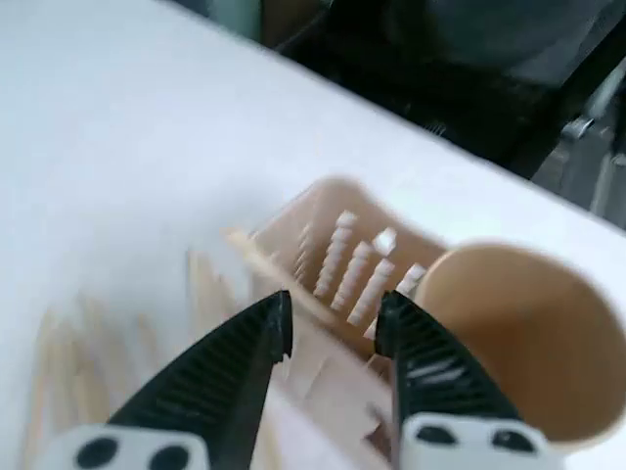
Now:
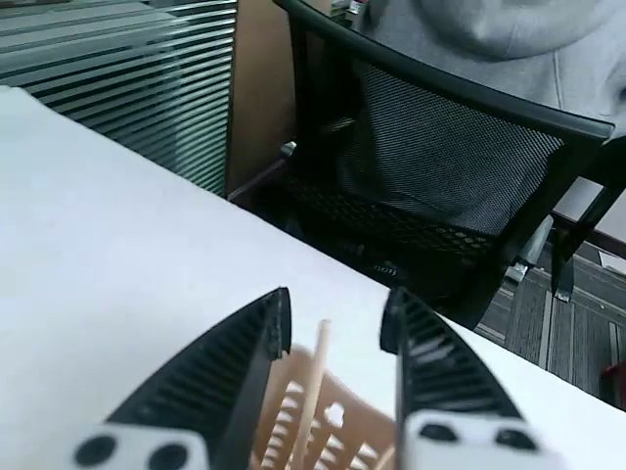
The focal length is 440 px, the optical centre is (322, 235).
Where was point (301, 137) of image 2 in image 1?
out of view
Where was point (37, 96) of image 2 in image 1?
out of view
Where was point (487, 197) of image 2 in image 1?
[553, 42]
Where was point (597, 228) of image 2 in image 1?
out of view
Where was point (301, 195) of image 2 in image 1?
[343, 49]
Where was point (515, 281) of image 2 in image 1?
[573, 139]
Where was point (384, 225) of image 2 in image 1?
[433, 81]
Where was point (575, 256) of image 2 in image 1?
out of view
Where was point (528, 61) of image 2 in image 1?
out of view
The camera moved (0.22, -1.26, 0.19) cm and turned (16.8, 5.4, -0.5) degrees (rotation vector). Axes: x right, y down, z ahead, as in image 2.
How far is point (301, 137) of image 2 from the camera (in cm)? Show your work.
Match in image 1: out of view, so can't triangulate
Depth ≈ 83.7 cm
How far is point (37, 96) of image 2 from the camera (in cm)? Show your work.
Match in image 1: out of view, so can't triangulate
Depth ≈ 75.4 cm
